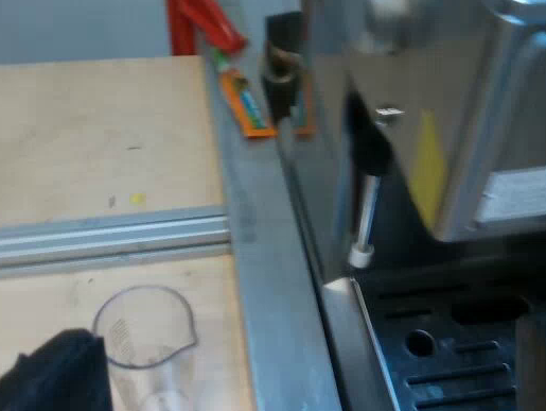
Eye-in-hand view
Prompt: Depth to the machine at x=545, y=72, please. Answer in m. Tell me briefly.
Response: Around 0.190 meters.

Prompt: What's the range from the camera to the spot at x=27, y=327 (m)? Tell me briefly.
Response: Looks like 0.467 meters.

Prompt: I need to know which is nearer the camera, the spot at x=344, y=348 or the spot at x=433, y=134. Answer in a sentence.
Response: The nearer one is the spot at x=433, y=134.

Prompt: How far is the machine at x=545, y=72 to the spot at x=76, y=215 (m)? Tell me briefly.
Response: approx 0.428 meters

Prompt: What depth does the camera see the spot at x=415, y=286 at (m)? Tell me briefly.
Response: Approximately 0.432 meters.

